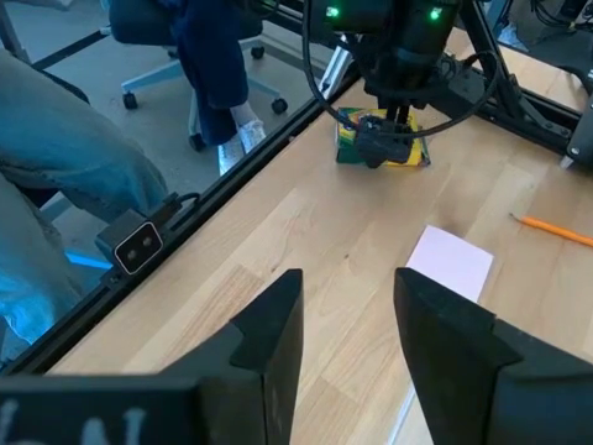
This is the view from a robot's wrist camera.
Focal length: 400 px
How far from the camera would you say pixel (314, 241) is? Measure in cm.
42.7
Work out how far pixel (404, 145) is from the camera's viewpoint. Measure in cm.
39.3
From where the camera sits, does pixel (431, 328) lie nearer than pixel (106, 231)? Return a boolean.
True
